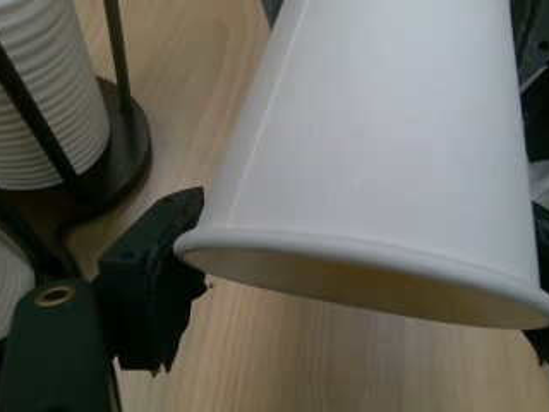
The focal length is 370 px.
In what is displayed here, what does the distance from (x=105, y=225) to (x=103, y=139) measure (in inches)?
1.89

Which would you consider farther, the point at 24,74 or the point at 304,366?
the point at 304,366

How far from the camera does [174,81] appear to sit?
27.0 cm

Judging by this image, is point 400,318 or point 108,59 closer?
point 400,318

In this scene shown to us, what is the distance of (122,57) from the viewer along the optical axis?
0.663 feet

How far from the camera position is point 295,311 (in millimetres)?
203

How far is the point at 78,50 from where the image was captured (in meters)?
0.17

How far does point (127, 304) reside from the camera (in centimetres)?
6.8

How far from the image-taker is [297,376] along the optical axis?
0.19 meters

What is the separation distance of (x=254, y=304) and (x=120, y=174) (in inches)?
4.08

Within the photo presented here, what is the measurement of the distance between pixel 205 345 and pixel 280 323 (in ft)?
0.13

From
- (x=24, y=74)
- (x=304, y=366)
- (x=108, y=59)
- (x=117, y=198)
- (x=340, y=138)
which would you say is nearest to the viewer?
(x=340, y=138)

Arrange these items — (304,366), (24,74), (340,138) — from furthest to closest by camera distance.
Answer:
(304,366)
(24,74)
(340,138)

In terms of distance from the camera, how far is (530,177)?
0.30 m

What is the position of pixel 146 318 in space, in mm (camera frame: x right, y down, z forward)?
(-23, 20, 68)

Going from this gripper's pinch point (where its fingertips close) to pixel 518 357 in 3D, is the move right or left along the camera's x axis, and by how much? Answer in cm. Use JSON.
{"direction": "right", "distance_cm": 12.8}

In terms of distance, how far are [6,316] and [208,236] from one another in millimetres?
138

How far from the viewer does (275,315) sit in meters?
0.20

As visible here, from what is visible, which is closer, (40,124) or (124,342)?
(124,342)

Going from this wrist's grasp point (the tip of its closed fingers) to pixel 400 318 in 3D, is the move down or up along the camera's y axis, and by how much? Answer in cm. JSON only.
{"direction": "down", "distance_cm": 5.8}

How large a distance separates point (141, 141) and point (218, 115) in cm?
5.8

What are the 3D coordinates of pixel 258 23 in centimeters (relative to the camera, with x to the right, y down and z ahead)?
(-1.3, -15.7, 32.0)

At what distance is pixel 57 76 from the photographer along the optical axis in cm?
16.0

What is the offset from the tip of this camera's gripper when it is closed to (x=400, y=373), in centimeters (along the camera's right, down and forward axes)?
(5.0, 8.3, 8.3)

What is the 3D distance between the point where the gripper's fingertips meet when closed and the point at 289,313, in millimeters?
103

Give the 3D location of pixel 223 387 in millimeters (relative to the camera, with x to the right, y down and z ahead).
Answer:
(-24, 86, 179)
